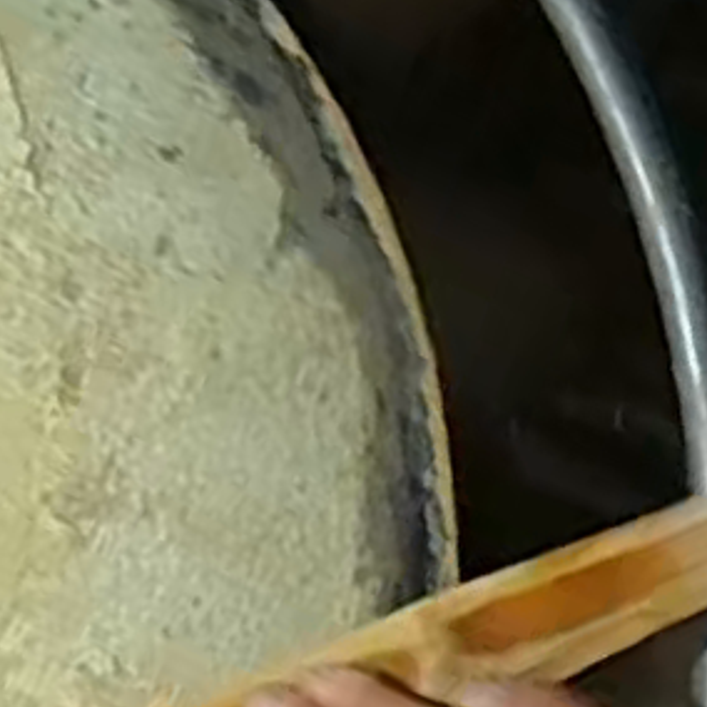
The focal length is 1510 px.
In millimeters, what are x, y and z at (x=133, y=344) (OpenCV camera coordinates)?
(-68, -3, 486)

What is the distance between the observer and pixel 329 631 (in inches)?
18.16

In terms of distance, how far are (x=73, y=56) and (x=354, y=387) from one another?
5.70 inches

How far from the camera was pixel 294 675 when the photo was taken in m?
0.453

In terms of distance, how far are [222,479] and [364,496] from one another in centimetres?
4.4

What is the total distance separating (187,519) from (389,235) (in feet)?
0.353

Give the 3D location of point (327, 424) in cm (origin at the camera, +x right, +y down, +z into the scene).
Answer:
(-0.8, 2.2, 47.4)

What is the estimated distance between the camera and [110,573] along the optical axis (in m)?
0.476

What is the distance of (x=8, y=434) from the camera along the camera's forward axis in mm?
486

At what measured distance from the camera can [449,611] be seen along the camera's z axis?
45.1 cm

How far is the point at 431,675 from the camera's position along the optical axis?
1.444 ft

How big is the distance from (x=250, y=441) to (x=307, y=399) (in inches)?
0.86

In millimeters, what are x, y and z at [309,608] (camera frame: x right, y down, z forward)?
(-13, 77, 465)

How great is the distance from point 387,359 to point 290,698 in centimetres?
10.6

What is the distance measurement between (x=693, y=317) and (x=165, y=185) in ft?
0.572

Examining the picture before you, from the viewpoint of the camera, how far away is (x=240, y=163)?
1.612 feet

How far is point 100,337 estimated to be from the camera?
0.488 meters

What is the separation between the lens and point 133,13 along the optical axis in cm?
50.6
